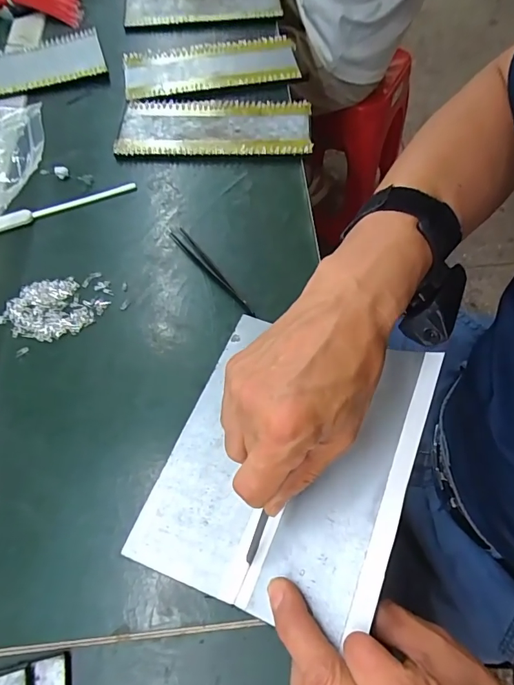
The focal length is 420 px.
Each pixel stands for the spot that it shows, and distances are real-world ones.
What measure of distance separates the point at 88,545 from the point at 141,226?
0.916 feet

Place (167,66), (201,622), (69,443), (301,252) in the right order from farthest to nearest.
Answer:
(167,66), (301,252), (69,443), (201,622)

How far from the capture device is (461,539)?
1.240 feet

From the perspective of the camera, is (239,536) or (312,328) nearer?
(312,328)

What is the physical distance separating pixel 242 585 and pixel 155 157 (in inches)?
15.97

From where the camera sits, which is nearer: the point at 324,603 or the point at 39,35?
the point at 324,603

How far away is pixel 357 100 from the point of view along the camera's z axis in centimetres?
95.7

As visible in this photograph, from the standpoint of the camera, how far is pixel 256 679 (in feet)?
0.73

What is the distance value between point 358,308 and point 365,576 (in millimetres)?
152

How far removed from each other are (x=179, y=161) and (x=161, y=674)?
0.44m

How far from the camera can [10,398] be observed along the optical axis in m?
0.33

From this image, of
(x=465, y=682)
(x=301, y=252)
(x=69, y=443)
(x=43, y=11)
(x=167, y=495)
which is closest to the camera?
(x=465, y=682)

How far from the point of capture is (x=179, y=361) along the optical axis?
0.34 m

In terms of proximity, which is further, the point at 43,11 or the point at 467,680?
the point at 43,11

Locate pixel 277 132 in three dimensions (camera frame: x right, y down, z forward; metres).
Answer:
(0.023, -0.214, 0.462)

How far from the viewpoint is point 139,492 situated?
0.28 meters

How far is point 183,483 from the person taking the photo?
0.28m

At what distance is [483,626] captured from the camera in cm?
34.3

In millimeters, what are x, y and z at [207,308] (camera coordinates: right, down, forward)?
(-41, -26, 364)

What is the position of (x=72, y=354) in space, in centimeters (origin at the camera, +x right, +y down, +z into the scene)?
(-14.7, 1.3, 34.3)

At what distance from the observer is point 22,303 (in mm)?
369

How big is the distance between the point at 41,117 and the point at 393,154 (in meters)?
1.14

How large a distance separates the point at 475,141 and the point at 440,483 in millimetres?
301
